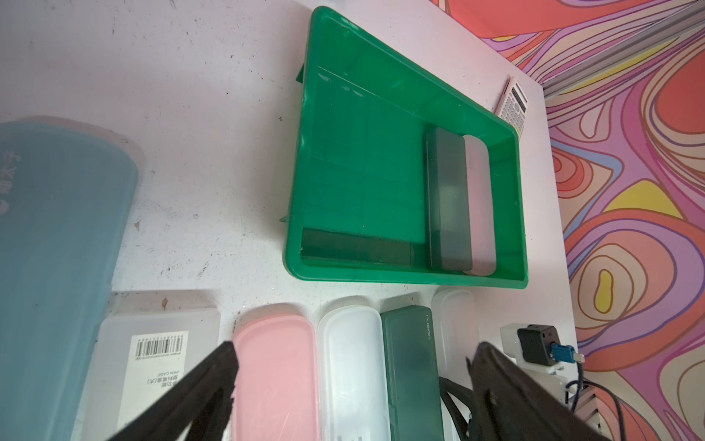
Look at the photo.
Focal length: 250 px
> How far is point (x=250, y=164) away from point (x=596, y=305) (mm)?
807 millimeters.
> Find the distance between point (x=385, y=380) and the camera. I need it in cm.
29.5 centimeters.
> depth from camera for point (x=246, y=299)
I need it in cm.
22.9 centimeters.
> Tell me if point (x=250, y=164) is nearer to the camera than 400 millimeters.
Yes.
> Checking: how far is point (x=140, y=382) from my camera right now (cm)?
16.7 centimeters.
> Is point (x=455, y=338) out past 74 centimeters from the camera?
No.
